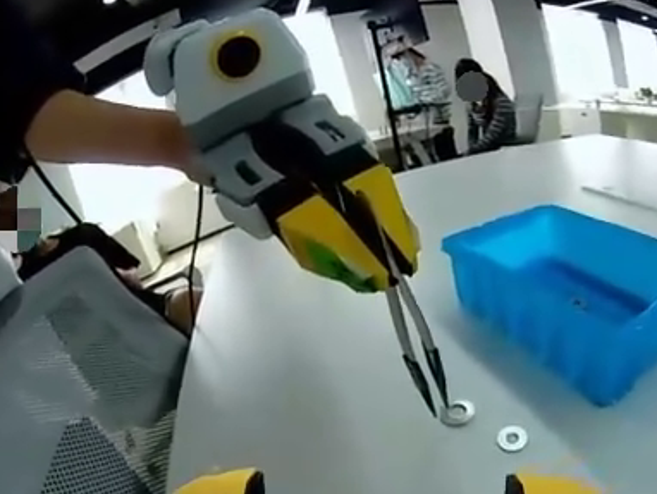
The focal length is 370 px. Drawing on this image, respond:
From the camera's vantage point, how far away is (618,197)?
388mm

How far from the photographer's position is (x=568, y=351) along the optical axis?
15.4cm

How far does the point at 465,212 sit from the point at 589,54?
5294mm

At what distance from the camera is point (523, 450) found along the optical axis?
133 millimetres

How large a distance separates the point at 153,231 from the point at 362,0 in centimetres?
371.2

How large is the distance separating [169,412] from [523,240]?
34.1 cm

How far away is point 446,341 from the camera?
0.233 meters

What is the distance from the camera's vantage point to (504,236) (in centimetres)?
27.3

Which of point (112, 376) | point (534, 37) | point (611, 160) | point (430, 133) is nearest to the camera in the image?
point (112, 376)

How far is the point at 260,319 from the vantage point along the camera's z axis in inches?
13.86

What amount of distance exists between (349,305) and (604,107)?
319.8cm

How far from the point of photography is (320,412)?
206 mm

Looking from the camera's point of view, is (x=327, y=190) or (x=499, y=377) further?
(x=499, y=377)

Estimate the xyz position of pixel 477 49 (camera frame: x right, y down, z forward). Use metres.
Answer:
(1.616, -2.454, 3.632)

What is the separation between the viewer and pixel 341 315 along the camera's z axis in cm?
31.1

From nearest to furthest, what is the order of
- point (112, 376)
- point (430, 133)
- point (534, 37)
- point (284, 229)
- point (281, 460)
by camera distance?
1. point (284, 229)
2. point (281, 460)
3. point (112, 376)
4. point (430, 133)
5. point (534, 37)

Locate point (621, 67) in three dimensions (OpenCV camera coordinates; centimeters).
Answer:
(409.2, -299.9, 364.0)

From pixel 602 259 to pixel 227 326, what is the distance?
1.159ft

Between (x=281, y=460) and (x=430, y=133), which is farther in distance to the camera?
(x=430, y=133)

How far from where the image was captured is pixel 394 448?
0.163m

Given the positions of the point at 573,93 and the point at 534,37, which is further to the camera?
the point at 573,93

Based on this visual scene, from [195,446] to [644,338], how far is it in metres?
0.274

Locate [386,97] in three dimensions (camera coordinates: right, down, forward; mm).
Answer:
(288, -847, 1901)
